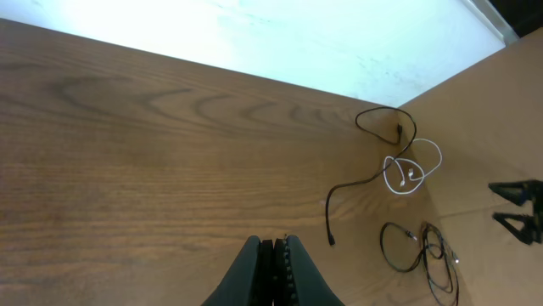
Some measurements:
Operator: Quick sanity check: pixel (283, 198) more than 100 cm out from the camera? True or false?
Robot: false
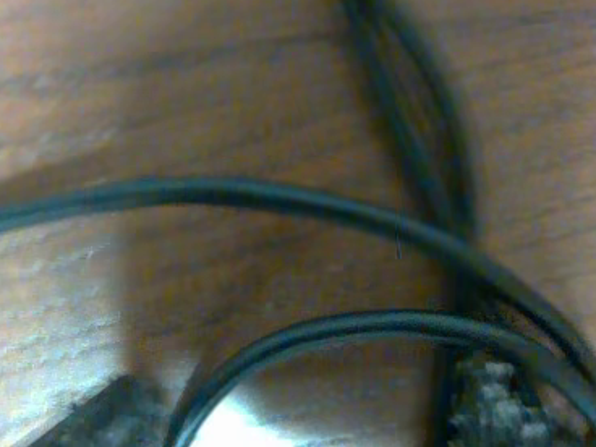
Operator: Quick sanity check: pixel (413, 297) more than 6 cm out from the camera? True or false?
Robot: true
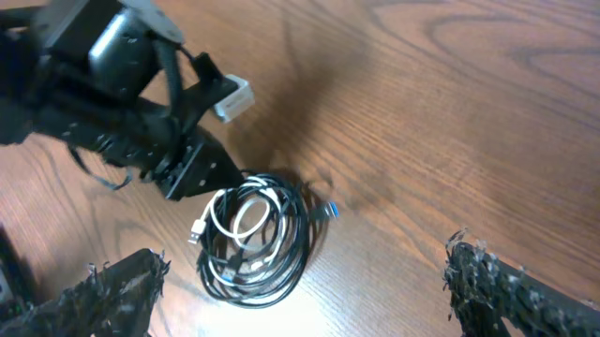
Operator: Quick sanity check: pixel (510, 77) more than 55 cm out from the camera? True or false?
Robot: false
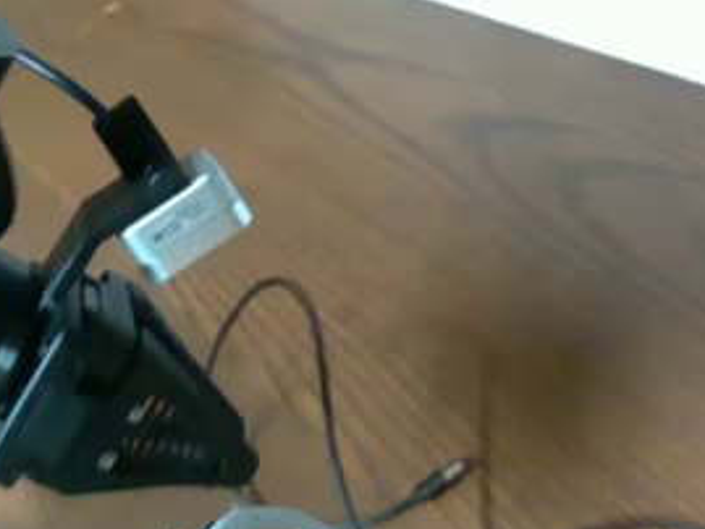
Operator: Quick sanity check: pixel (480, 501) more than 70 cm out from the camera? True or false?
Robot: false
